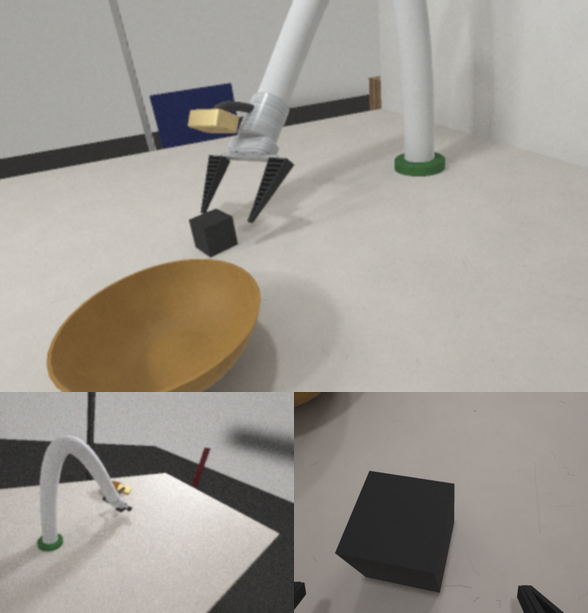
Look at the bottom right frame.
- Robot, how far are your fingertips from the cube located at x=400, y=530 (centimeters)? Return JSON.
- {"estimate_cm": 2.7}
